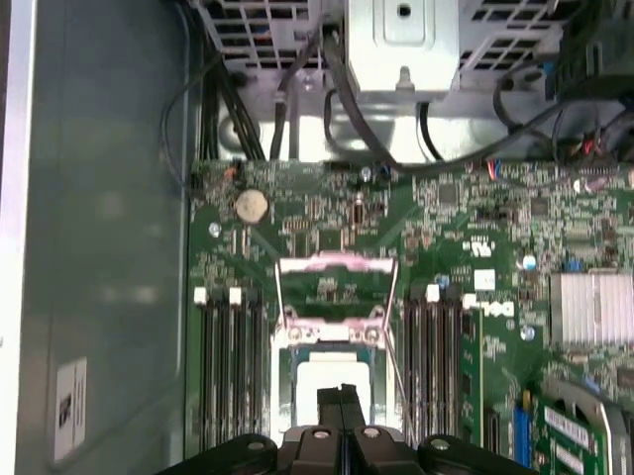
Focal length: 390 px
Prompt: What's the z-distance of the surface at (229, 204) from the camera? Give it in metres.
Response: It's 0.25 metres away.

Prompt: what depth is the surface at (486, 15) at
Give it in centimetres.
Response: The camera is 20 centimetres from the surface at (486, 15).

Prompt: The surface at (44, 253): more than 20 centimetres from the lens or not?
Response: no

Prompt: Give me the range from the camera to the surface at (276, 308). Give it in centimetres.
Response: That's 24 centimetres.

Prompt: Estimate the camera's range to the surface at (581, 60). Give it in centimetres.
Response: Its depth is about 18 centimetres.

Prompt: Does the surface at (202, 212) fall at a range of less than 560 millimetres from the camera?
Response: yes

